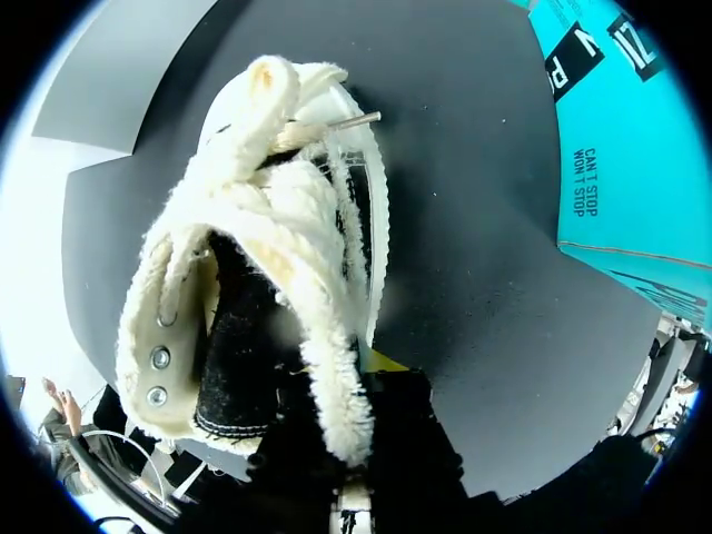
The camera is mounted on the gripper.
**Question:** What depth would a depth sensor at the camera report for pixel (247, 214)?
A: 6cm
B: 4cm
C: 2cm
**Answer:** A: 6cm

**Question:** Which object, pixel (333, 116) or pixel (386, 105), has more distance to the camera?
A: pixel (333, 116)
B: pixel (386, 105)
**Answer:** B: pixel (386, 105)

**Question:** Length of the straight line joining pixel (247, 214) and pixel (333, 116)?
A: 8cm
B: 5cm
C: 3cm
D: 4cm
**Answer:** B: 5cm

